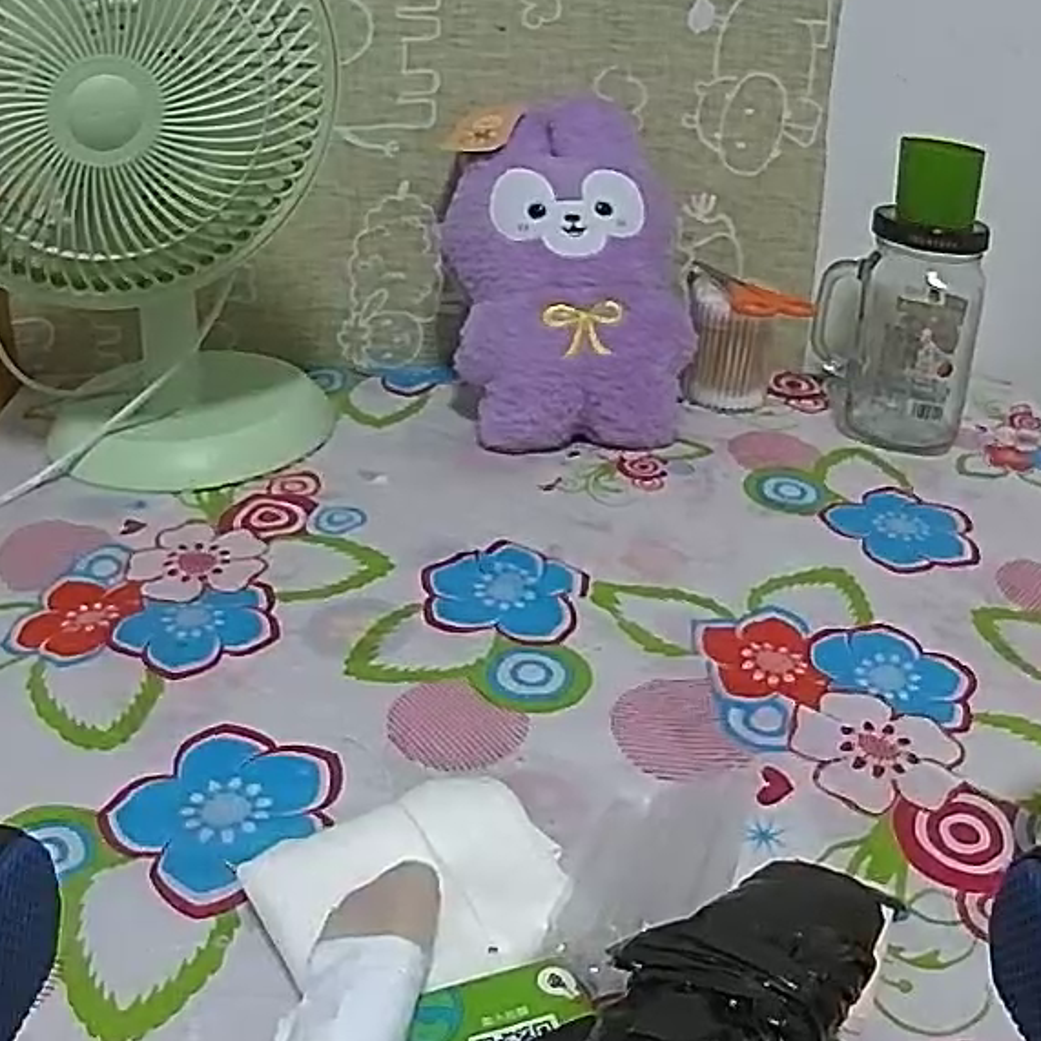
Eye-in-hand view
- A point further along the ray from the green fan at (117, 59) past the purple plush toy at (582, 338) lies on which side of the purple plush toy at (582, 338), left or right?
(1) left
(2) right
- 2
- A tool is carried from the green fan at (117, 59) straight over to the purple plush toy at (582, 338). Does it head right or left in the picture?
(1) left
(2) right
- 2
